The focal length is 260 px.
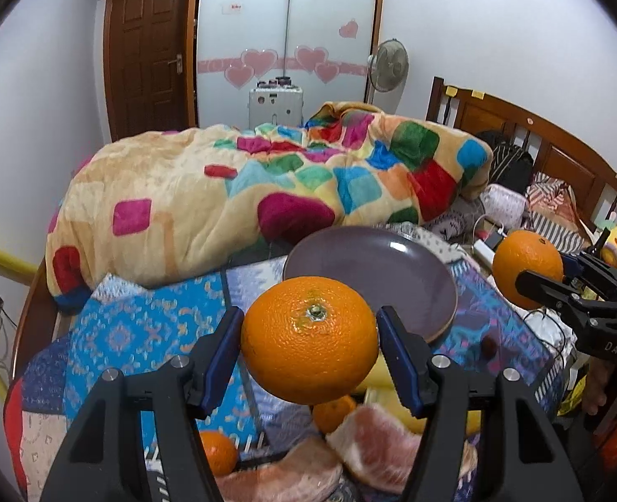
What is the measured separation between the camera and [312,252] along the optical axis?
310 millimetres

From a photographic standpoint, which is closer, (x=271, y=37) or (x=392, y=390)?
(x=392, y=390)

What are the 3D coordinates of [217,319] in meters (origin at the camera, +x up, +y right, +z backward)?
(-0.070, -0.094, -0.246)

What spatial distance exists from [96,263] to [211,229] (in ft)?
0.933

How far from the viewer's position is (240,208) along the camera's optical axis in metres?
0.442

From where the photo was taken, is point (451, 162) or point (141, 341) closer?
point (141, 341)

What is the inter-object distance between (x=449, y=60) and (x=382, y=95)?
69.0cm

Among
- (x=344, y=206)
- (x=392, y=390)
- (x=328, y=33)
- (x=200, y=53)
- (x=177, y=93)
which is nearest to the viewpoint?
(x=392, y=390)

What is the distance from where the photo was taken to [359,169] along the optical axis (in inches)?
24.93

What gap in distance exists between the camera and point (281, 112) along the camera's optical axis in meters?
1.506

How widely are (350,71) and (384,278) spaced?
84.96 inches

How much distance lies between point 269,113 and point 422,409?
1745 mm

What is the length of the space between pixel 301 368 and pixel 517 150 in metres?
1.284

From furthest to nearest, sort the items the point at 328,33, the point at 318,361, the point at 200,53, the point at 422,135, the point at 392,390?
the point at 328,33 > the point at 200,53 > the point at 422,135 > the point at 392,390 > the point at 318,361

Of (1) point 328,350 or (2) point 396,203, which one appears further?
(2) point 396,203

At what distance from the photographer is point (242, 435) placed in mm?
157

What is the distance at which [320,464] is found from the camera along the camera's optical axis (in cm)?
12.9

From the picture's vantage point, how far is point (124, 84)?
1.556 metres

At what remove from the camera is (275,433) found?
16.1 centimetres

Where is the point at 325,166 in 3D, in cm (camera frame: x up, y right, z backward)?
(20.8, 4.2, -60.7)

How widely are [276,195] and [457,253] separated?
32.1 centimetres

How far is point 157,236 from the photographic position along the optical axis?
0.414 meters

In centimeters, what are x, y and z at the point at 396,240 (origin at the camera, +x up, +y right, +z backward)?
(1.4, 11.8, -33.2)
